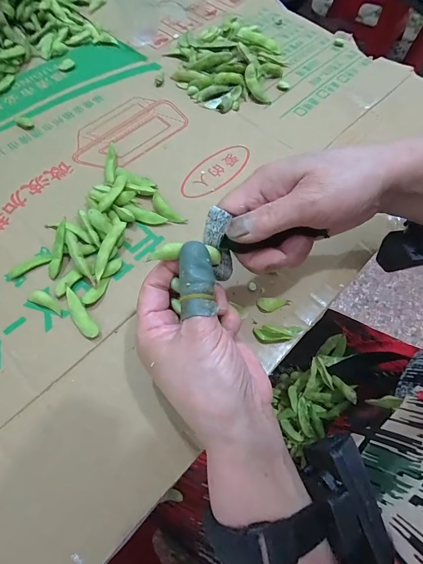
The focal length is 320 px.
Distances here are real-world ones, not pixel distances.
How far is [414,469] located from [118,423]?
227mm

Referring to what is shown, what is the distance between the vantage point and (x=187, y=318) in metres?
0.194

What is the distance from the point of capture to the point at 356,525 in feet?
0.615

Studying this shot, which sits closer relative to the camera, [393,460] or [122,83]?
[393,460]

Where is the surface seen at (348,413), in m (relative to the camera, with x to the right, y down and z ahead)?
(0.171, 0.165, 0.400)

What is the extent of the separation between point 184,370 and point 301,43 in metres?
0.490

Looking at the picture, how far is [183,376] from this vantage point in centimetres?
18.1

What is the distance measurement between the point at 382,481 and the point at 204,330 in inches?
8.95

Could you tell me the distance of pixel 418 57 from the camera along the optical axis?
1.212 m

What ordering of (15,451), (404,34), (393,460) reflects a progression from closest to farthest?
1. (15,451)
2. (393,460)
3. (404,34)

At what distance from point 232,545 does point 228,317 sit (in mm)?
130

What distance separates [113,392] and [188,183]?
0.716ft

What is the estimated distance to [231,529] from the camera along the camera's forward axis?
6.96 inches

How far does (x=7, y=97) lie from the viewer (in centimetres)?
39.7

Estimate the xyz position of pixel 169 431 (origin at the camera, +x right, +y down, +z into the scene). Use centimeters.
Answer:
(-3.1, 11.0, 23.4)

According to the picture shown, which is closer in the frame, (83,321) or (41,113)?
(83,321)

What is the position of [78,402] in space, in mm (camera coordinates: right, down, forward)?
(-103, 93, 246)

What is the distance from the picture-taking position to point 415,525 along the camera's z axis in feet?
0.606

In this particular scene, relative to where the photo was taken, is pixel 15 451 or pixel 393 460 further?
pixel 393 460

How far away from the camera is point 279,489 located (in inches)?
7.18

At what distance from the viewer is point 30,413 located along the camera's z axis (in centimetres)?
24.0

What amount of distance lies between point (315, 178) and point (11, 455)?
0.278 meters

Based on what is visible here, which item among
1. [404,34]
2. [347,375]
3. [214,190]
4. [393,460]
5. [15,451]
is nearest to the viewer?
[15,451]
